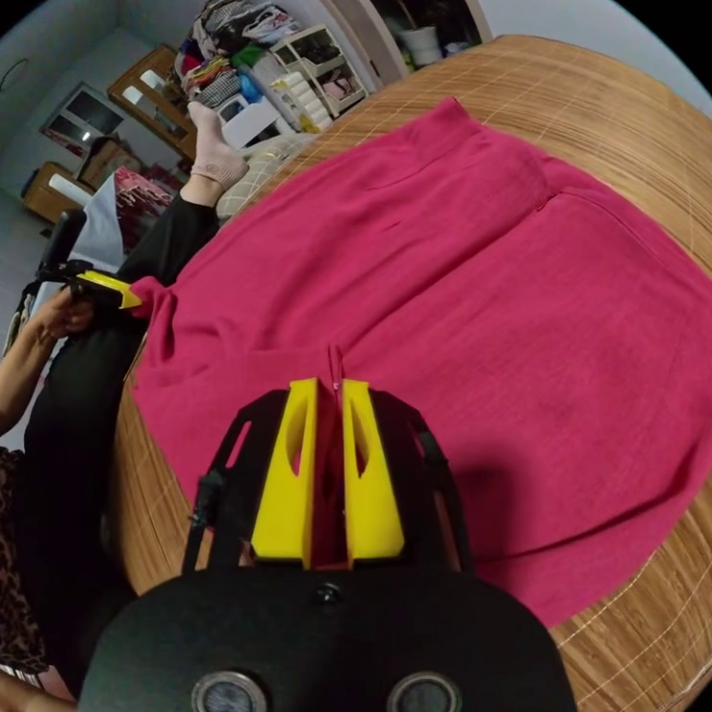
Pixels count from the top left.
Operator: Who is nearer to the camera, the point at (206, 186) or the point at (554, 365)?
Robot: The point at (554, 365).
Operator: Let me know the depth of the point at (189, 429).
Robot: 290 millimetres.
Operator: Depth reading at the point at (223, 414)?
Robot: 272 millimetres.
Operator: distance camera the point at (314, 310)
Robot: 268 millimetres.
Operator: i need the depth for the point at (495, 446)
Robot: 162 millimetres.
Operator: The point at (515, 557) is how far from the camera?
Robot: 127 millimetres.
